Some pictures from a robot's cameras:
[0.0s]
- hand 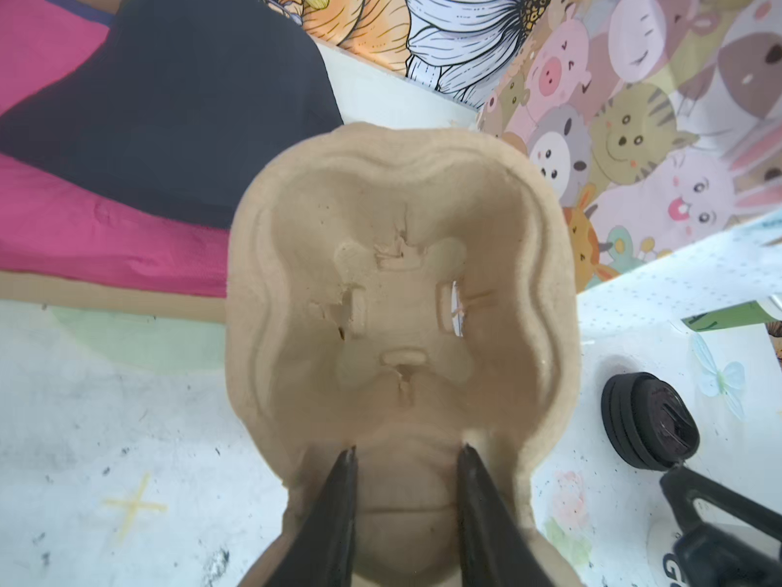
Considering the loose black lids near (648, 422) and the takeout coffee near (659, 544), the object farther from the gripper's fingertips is the takeout coffee.
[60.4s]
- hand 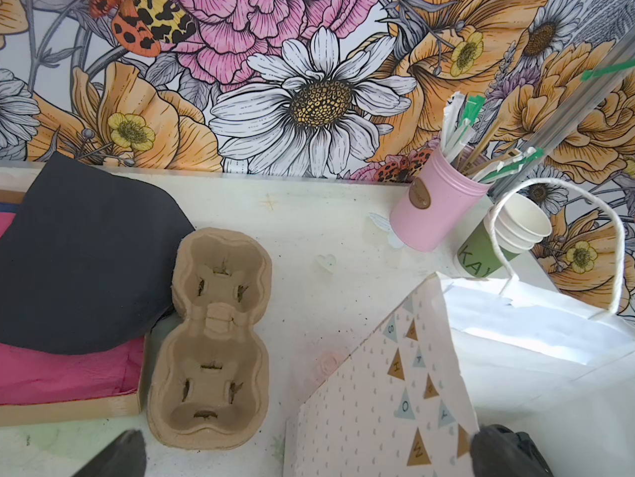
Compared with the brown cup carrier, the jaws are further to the right in the image.
